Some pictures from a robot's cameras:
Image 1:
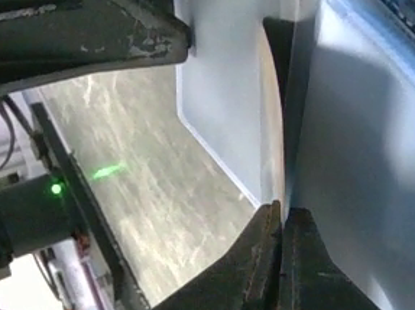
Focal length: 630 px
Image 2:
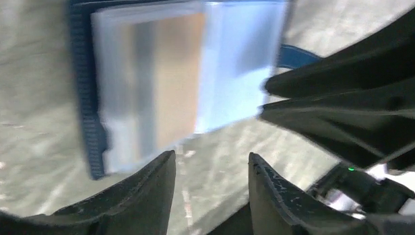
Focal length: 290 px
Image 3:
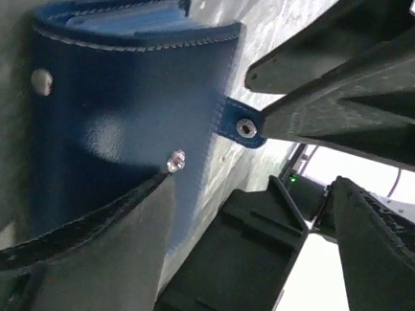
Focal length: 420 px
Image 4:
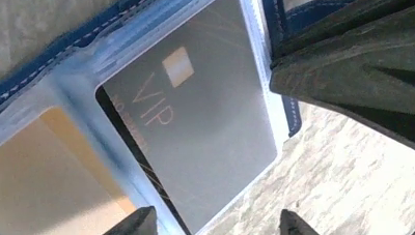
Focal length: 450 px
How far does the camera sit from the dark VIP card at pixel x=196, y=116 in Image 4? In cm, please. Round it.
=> 16
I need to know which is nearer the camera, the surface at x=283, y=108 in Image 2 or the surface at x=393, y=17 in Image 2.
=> surface at x=283, y=108 in Image 2
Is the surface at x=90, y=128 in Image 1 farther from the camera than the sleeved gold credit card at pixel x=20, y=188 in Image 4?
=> yes
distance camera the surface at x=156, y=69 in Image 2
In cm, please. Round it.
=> 17
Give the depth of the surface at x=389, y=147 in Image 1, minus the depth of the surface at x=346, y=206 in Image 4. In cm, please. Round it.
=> -19
